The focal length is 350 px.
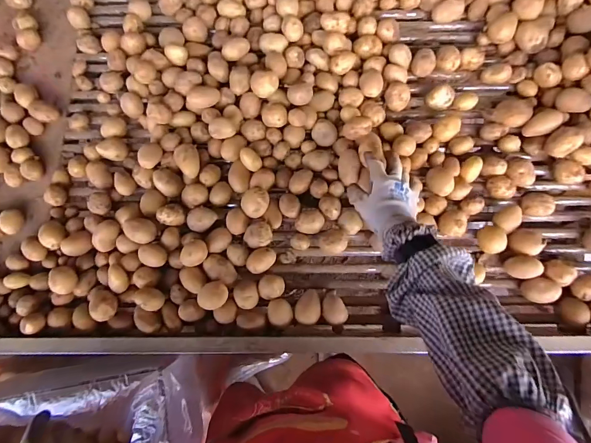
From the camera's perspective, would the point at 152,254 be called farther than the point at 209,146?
No

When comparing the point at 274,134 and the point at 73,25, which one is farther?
the point at 73,25

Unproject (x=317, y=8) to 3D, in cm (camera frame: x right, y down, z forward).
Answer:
(4.6, -45.8, 74.9)

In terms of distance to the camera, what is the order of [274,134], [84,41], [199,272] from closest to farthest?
1. [199,272]
2. [274,134]
3. [84,41]

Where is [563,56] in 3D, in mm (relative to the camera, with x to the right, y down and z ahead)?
(514, -317, 679)

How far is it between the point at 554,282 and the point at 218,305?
1.858 feet

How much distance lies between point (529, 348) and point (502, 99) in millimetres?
539

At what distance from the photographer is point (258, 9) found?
75.7 centimetres

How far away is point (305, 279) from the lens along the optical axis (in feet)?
2.12

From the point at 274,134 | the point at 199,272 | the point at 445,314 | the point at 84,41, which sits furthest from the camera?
the point at 84,41

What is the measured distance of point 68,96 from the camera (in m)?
0.78

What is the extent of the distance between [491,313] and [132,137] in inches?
30.24

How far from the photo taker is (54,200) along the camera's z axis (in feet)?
2.24

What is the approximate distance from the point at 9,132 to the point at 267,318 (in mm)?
685

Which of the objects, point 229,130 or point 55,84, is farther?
point 55,84

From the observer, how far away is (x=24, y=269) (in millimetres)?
641

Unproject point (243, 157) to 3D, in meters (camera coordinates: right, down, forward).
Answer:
(-0.098, -0.121, 0.651)

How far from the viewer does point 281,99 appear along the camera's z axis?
0.68 metres

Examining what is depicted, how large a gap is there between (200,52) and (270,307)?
55.1cm

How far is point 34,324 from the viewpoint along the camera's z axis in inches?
23.28

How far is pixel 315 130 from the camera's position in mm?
680

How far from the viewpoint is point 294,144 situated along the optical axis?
677mm

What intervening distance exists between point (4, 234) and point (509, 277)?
0.97 meters
